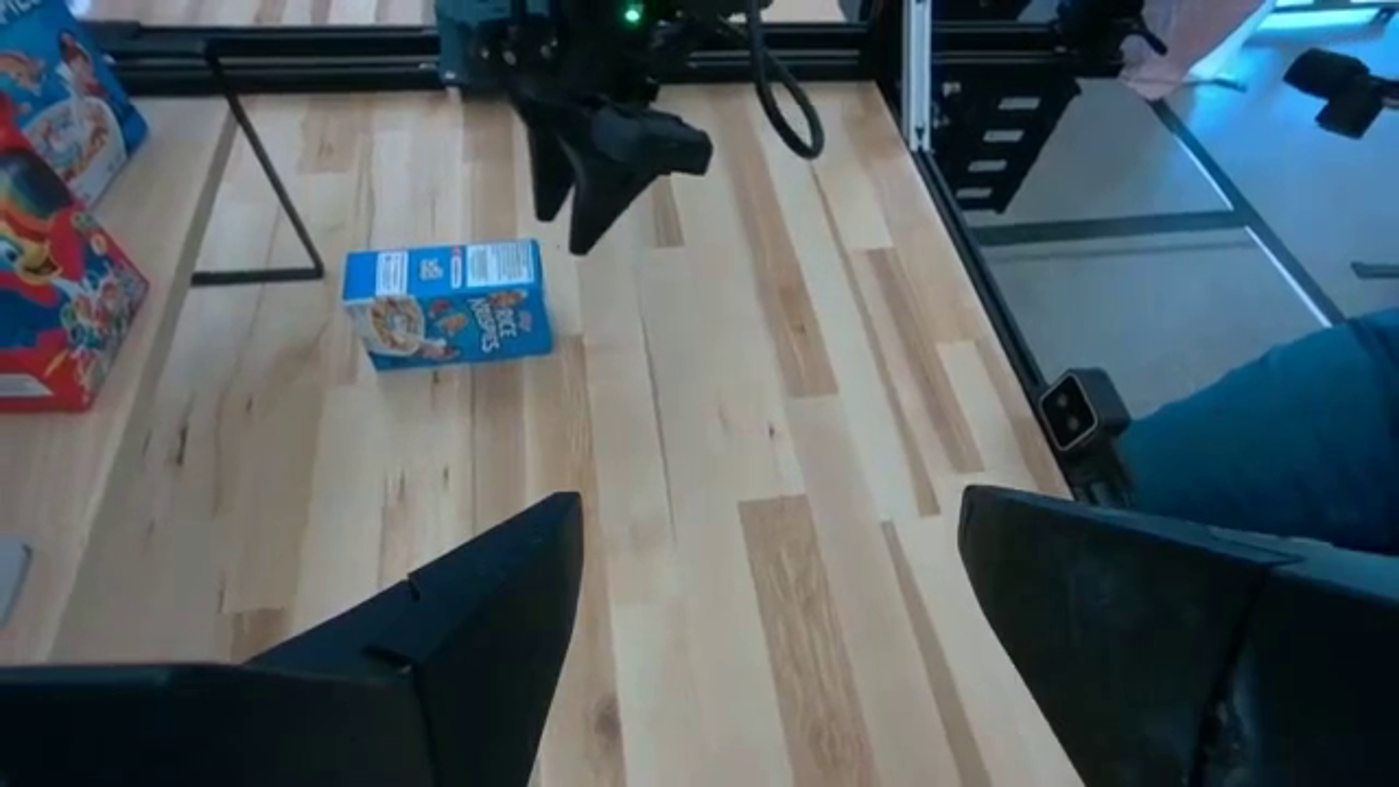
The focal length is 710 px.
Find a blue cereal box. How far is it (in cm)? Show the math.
Location: (444, 302)
Edges: (349, 312), (543, 298)
Apparent span = √((543 − 349)² + (312 − 298)²) = 195 px
Real span ≈ 11.8 cm
Distance from the camera = focal length × real span / apparent span = 710 × 11.8 / 195 = 43.0 cm
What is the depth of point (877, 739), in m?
0.393
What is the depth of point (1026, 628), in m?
0.089
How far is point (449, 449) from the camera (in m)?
0.463
